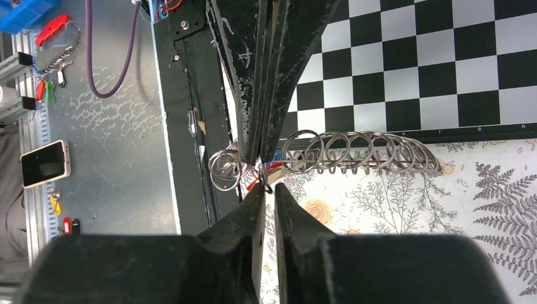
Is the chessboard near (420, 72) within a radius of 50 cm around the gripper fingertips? Yes
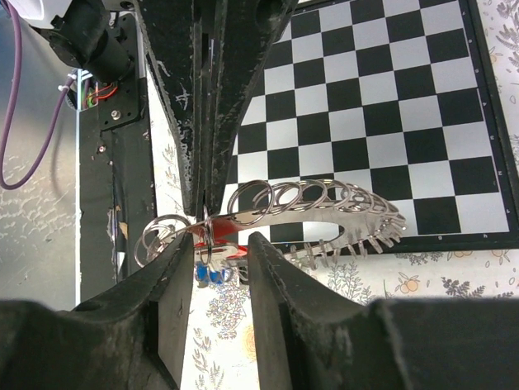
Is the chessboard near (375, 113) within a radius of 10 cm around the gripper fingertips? No
